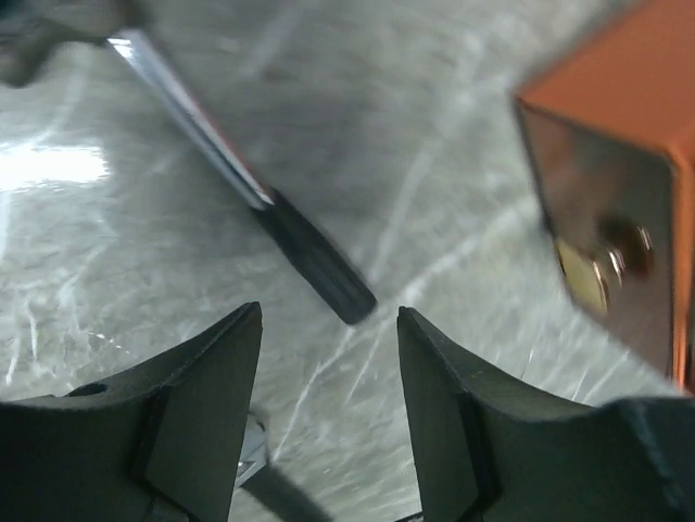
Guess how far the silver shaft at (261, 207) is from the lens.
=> 15 centimetres
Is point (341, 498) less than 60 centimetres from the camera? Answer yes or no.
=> yes
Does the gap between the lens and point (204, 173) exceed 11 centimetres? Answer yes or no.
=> yes
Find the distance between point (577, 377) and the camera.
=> 35 centimetres
